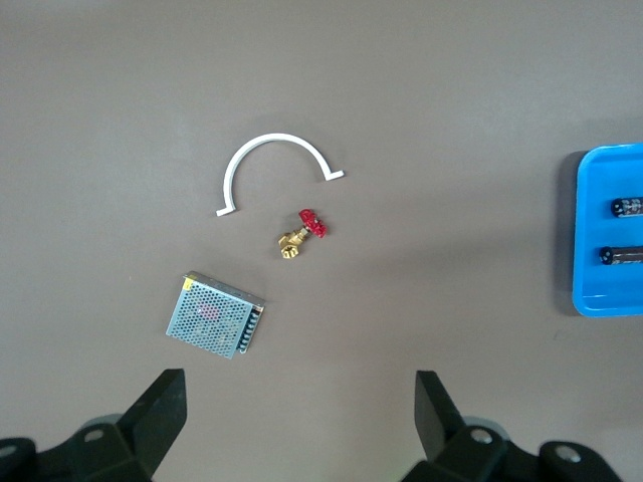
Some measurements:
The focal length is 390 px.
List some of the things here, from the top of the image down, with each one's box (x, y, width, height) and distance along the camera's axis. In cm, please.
- white curved handle: [216, 134, 129, 82]; 57.8 cm
- blue plastic tray: [573, 144, 70, 173]; 60.2 cm
- brass valve: [278, 209, 49, 50]; 58.6 cm
- black cylinder: [599, 246, 44, 19]; 59.8 cm
- metal power supply: [166, 271, 99, 87]; 60.2 cm

